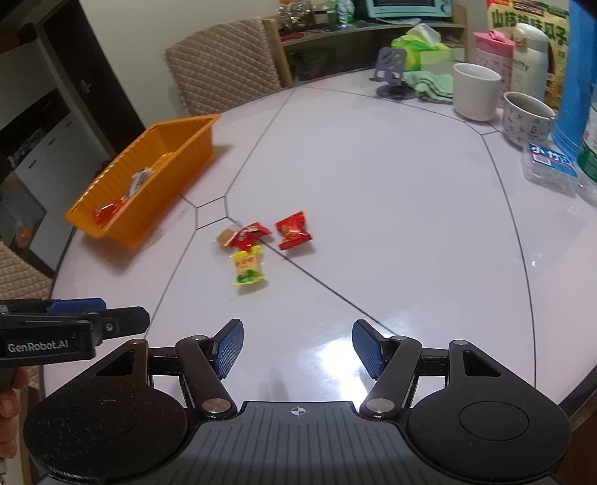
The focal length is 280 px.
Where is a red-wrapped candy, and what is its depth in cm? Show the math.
Pixel: (245, 238)
Edges: (234, 246), (263, 226)
Apparent span = sqrt((263 - 234)^2 + (246 - 226)^2) = 35 px
Real span: about 3.8 cm
Distance = focal length * real span / apparent span = 280 * 3.8 / 35 = 30.4 cm
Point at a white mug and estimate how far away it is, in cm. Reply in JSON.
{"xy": [477, 84], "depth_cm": 29.5}
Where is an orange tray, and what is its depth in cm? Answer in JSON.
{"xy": [179, 160], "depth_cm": 37.4}
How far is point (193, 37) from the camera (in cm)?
81.2
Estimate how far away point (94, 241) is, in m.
0.413
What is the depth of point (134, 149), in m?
0.461
